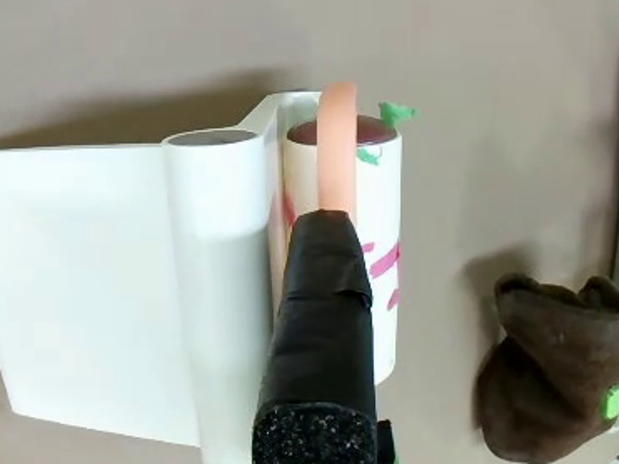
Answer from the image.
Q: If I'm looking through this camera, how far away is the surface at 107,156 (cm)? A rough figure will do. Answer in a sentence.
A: In camera coordinates, the surface at 107,156 has a depth of 16 centimeters.
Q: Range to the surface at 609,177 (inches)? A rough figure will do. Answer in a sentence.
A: Looking through the camera, the surface at 609,177 is about 17 inches away.
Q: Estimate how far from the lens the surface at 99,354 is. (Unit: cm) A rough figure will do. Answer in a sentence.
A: From the viewpoint of this photo, the surface at 99,354 is 19 centimeters away.
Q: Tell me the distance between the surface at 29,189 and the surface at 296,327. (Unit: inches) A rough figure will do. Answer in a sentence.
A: In the real scene, the surface at 29,189 and the surface at 296,327 are separated by 4 inches, point to point.
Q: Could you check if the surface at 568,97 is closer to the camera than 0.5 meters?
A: yes
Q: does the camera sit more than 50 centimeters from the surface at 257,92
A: no
